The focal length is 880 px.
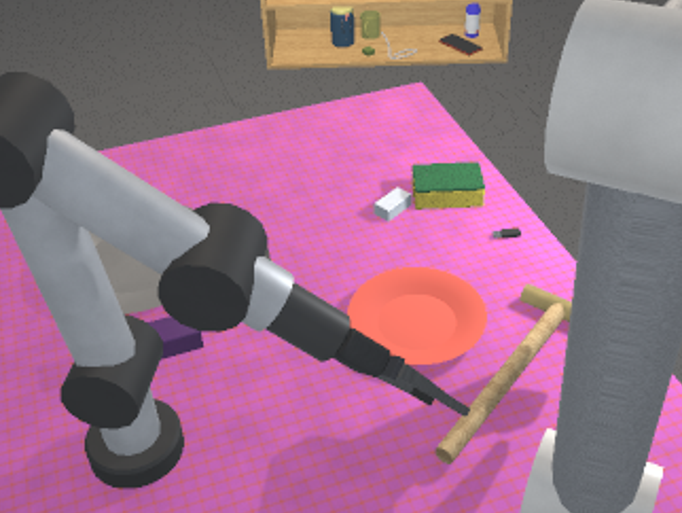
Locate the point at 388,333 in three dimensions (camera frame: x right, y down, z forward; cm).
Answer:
(6.5, 10.5, 120.0)

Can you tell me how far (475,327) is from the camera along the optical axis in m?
1.186

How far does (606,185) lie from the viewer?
45.7 centimetres

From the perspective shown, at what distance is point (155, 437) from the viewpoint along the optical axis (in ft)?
3.418

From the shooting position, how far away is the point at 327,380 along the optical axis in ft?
3.765

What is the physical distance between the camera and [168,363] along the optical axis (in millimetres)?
1182

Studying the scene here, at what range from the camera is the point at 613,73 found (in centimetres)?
41.2

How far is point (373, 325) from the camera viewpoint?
1.210m

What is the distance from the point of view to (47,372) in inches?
46.47

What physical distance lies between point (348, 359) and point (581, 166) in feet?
1.541

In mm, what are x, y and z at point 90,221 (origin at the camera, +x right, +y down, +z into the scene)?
(-226, -32, 797)

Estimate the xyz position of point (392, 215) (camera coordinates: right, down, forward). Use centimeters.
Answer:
(8.2, -6.6, 139.1)

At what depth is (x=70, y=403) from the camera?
37.63 inches
